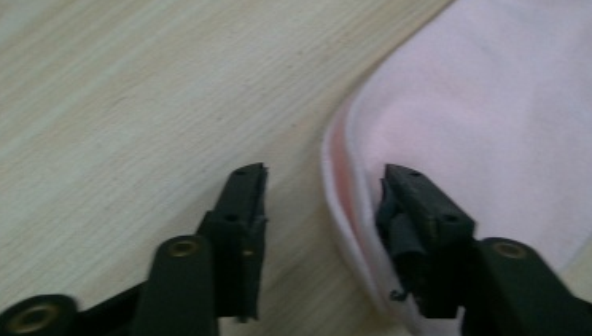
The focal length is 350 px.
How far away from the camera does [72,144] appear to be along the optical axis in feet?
0.380

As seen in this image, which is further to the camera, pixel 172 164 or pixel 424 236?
pixel 172 164

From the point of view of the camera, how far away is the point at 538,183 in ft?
0.391

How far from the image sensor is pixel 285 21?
0.133 metres

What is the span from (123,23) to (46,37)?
27 millimetres

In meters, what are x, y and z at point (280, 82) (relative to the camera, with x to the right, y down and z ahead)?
(-0.005, -0.031, 0.126)

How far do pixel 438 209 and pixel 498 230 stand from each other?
40 millimetres

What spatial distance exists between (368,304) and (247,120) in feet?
0.239

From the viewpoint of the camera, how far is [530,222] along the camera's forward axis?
0.116 m

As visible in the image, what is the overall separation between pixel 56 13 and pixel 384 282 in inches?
5.79

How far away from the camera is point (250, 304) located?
0.076 meters

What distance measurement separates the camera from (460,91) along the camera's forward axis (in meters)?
0.112

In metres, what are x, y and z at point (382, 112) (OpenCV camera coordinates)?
(0.026, -0.017, 0.104)

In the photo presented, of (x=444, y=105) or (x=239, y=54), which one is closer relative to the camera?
(x=444, y=105)

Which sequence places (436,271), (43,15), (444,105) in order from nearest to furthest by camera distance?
(436,271) → (444,105) → (43,15)

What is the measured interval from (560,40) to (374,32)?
0.233 ft

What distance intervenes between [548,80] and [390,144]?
75 millimetres

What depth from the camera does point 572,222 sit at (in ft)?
0.385

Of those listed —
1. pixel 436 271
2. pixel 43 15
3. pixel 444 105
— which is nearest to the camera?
pixel 436 271

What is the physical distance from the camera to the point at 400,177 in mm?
89

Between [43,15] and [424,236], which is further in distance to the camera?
[43,15]

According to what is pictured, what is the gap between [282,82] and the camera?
126 millimetres

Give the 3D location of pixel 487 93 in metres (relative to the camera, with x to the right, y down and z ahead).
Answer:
(0.069, -0.027, 0.124)
